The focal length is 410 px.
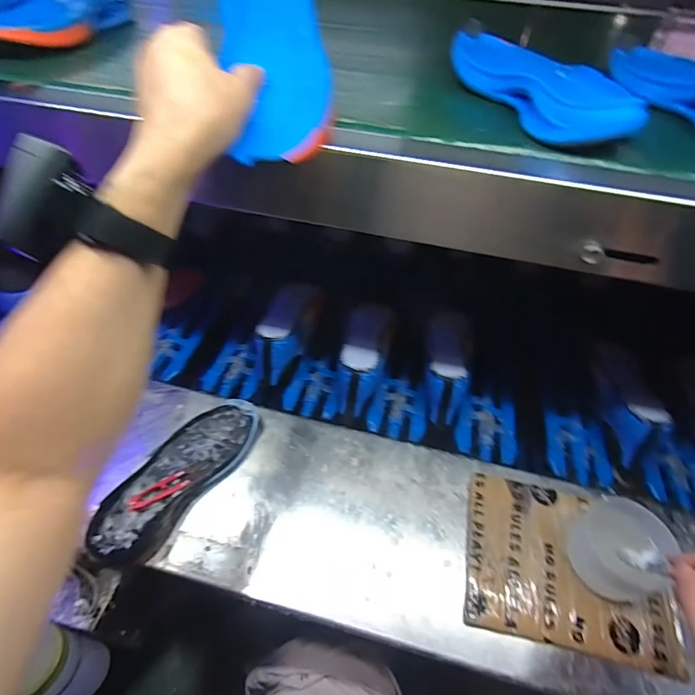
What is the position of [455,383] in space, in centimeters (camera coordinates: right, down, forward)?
(15.9, 5.4, 60.6)

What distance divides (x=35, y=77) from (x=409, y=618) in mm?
759

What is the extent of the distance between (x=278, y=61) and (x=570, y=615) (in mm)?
641

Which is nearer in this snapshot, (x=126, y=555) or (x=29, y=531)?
(x=29, y=531)

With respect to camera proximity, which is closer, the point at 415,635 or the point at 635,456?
the point at 415,635

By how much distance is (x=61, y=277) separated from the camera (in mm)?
254

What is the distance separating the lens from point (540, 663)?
0.437 metres

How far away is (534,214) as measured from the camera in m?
0.686

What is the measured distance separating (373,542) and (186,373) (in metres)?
0.417

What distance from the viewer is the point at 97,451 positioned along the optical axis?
0.265 meters

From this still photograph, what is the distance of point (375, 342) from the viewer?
673mm

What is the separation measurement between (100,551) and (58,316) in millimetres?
324

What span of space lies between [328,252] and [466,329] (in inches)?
13.98

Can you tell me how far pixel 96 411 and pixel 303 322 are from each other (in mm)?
487

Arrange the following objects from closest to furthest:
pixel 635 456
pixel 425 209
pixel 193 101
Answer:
pixel 193 101 < pixel 635 456 < pixel 425 209

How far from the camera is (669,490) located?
0.616 m

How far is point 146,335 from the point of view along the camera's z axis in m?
0.290

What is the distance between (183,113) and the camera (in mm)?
269

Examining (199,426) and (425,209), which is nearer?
(199,426)

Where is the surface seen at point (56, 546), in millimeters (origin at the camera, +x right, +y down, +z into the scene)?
(-163, 112, 230)

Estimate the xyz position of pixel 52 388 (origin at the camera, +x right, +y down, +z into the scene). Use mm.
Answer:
(-176, 25, 245)

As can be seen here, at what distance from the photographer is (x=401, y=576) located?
48.7 cm

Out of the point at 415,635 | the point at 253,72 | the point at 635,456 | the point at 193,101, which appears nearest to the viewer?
the point at 193,101
